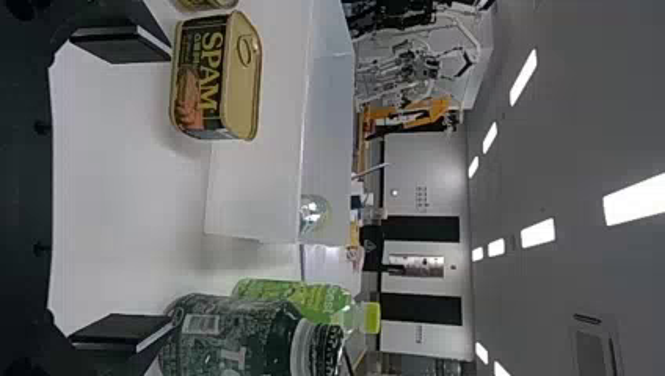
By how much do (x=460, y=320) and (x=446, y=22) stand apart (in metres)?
7.290

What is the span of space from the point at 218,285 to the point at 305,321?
4.80 inches

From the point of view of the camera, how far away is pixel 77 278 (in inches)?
7.43

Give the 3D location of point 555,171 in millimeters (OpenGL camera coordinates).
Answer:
(2707, 185, -4198)

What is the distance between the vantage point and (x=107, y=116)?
20.7 cm

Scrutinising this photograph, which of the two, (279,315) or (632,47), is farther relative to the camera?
(632,47)

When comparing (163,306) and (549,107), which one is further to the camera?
(549,107)

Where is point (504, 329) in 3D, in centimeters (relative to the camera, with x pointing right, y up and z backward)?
(294.2, -254.3, -598.2)

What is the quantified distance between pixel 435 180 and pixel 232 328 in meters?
9.379

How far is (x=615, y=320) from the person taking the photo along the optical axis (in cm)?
294.6

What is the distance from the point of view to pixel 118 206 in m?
0.216

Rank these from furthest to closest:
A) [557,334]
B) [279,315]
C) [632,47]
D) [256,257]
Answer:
[557,334]
[632,47]
[256,257]
[279,315]

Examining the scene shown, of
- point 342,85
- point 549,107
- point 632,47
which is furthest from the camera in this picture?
point 549,107

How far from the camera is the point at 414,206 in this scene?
365.58 inches

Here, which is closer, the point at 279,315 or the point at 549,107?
the point at 279,315

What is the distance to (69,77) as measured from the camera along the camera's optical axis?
7.25 inches

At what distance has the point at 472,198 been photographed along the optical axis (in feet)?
28.903

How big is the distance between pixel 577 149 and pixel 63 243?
4485 millimetres

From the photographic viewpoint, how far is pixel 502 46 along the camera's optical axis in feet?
20.470

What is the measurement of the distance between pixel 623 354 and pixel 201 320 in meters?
3.823

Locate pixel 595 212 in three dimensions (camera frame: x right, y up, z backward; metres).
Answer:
(2.534, -0.255, -3.325)

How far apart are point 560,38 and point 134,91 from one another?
17.110 ft

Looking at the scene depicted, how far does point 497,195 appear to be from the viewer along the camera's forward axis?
6682 mm
